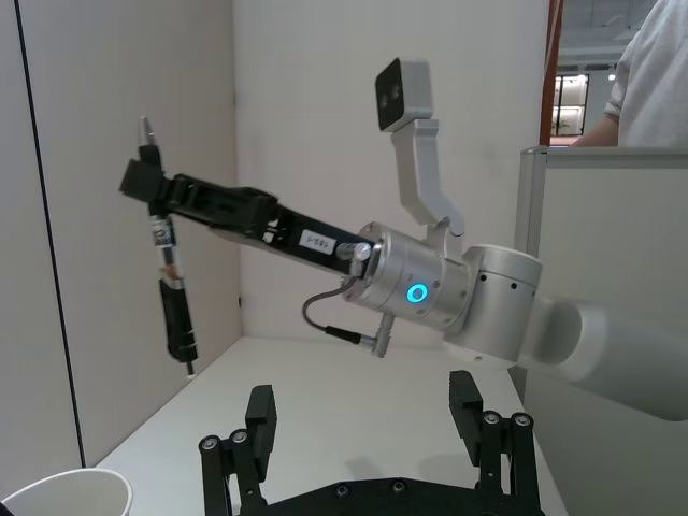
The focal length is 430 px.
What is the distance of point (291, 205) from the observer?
814 millimetres

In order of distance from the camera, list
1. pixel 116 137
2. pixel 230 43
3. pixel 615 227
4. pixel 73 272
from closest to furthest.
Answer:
pixel 73 272
pixel 116 137
pixel 615 227
pixel 230 43

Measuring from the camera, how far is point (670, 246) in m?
0.65

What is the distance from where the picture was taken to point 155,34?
1.818 ft

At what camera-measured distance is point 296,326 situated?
2.815 ft

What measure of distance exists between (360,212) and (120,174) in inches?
16.46

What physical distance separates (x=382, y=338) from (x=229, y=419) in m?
0.38

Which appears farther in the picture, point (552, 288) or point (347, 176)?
point (347, 176)

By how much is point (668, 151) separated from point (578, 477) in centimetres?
56.0

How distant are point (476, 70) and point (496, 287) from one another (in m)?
0.56

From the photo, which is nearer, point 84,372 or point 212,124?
point 84,372

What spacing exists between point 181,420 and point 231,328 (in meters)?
0.27

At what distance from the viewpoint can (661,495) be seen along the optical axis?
2.358 feet

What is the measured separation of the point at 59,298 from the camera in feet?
1.42

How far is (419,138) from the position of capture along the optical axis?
0.961ft

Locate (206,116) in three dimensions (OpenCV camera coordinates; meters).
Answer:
(-0.229, -0.222, 0.697)

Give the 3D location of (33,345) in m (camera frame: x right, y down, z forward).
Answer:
(-0.301, 0.091, 0.405)

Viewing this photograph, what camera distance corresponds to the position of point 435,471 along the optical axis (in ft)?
1.64

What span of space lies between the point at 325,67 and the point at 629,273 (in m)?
0.61

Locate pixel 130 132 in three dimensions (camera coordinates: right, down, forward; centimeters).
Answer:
(-26.7, -14.7, 52.2)

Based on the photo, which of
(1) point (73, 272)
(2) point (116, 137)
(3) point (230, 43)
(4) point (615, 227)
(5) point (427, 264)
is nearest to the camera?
(5) point (427, 264)

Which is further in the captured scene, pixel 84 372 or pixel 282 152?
pixel 282 152

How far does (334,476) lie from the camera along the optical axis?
19.13 inches
